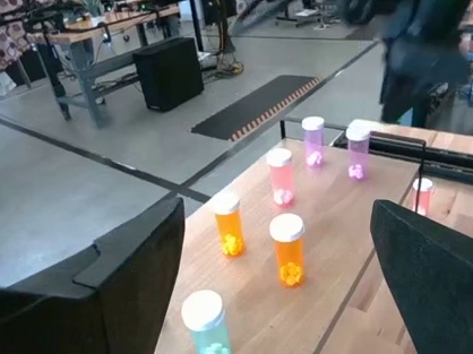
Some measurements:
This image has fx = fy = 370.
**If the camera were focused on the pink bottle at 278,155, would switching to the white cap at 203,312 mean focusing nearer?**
Yes

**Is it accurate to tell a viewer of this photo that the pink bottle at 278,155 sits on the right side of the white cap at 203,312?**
Yes

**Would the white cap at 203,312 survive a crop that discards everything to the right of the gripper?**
Yes

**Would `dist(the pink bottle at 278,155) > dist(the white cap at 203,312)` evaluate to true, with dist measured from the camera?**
Yes

